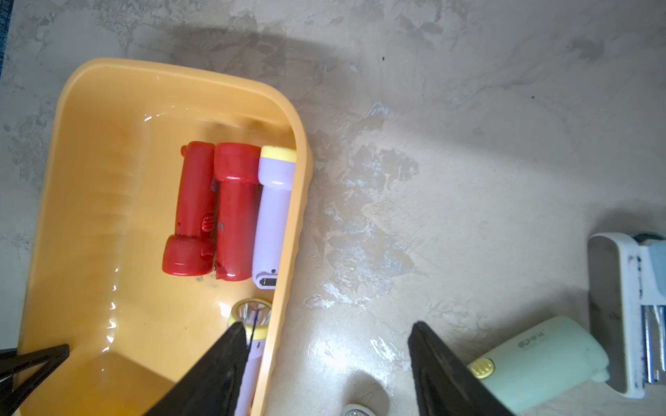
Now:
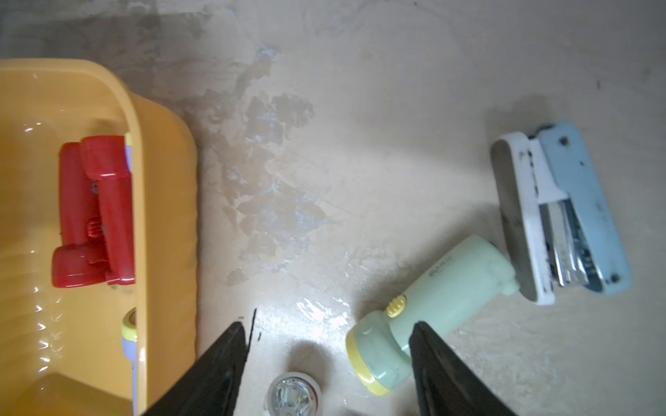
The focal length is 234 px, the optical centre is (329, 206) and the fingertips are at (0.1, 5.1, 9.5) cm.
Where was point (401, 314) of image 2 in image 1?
[488, 377]
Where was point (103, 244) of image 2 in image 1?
[210, 240]
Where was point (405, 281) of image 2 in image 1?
[483, 342]
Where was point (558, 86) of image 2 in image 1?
[664, 197]
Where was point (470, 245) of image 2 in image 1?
[565, 327]
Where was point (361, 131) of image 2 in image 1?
[462, 197]
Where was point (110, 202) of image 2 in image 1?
[230, 203]
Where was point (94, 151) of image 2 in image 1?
[227, 155]
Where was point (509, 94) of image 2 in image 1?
[613, 194]
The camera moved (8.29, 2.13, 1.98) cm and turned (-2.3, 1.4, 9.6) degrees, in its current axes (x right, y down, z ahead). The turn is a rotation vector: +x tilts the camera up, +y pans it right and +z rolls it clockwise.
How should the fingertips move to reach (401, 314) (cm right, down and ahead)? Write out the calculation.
Match in image 1: (488, 377)
Lens distortion: small
Without the rotation = (488, 377) rotated by (2.3, -1.4, -9.6) degrees = (500, 333)
Shift in x = 500 - 401 = 99 px
Pixels from centre = 500 - 329 = 171 px
Depth = (focal length * move right - pixels from centre * move ahead) / shift = (234 * 8.29 - 171 * 1.98) / 99 = (1939.86 - 338.58) / 99 = 1601.28 / 99 = 16.2 cm
Right of the camera ~ 5.0 cm
Down from the camera ~ 7.0 cm
Offset = (right, down, depth) - fingertips = (5.0, 7.0, 16.2) - (0.1, 5.1, 9.5) = (4.9, 1.9, 6.7) cm
Between the fingers? no
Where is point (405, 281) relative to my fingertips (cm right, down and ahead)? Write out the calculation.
Match in image 1: (483, 342)
Lens distortion: small
Without the rotation = (483, 342) rotated by (2.3, -1.4, -9.6) degrees = (491, 302)
Shift in x = 491 - 405 = 86 px
Pixels from centre = 491 - 329 = 162 px
Depth = (focal length * move right - pixels from centre * move ahead) / shift = (234 * 8.29 - 162 * 1.98) / 86 = (1939.86 - 320.76) / 86 = 1619.1 / 86 = 18.8 cm
Right of the camera ~ 6.1 cm
Down from the camera ~ 5.6 cm
Offset = (right, down, depth) - fingertips = (6.1, 5.6, 18.8) - (0.1, 5.1, 9.5) = (6.0, 0.5, 9.3) cm
Between the fingers? no
